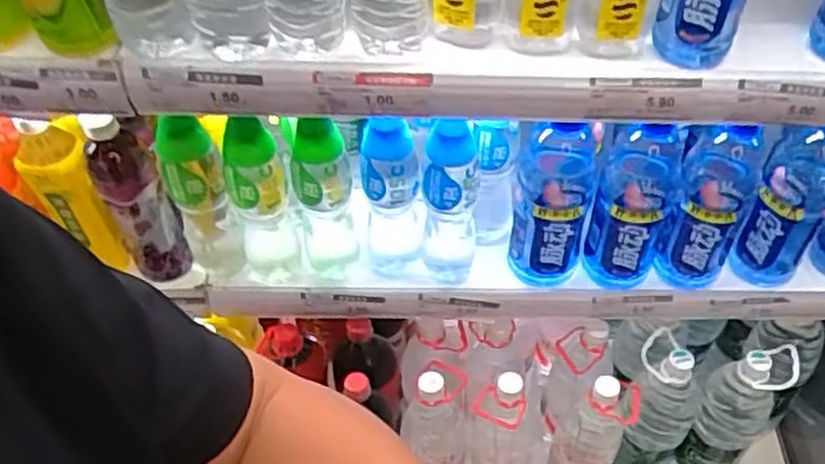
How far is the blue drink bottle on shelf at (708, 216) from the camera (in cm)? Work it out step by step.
Edge pixels: (734, 124), (686, 288)
Actual size ≈ 19.5 cm
Apparent size = √((734 - 686)² + (288 - 124)²) = 171 px
Focal length ≈ 740 px
Depth = focal length · actual size / apparent size = 740 · 19.5 / 171 = 84.4 cm
